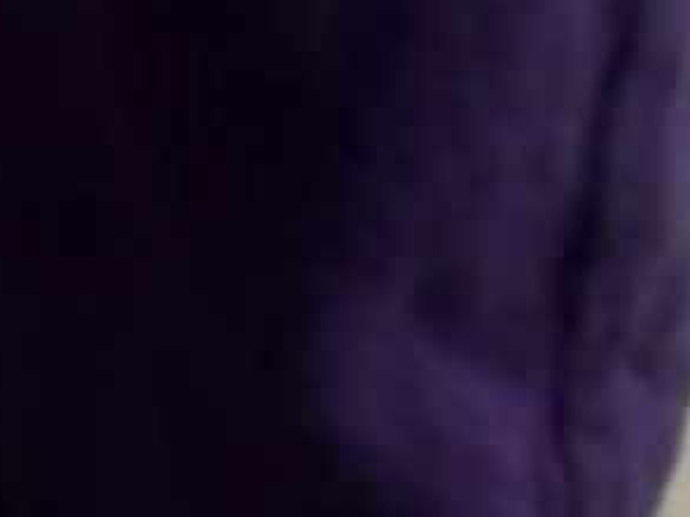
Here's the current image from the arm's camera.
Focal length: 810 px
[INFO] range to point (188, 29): 0.05 m
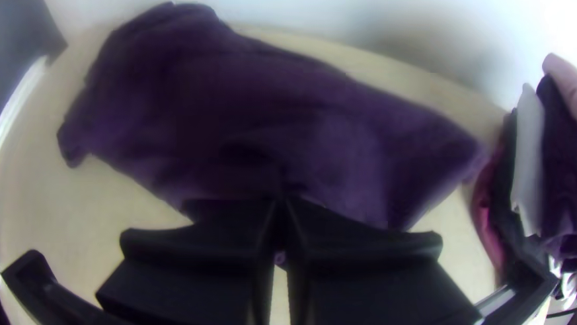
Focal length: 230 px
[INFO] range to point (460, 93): 0.25 m
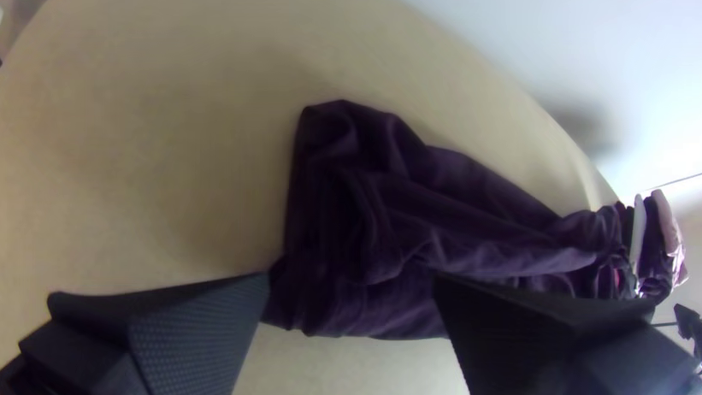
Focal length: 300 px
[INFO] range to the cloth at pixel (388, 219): 0.16 m
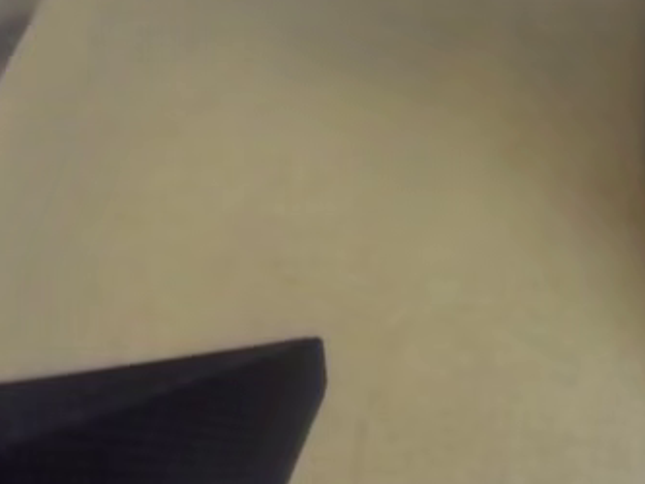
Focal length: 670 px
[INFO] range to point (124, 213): 0.34 m
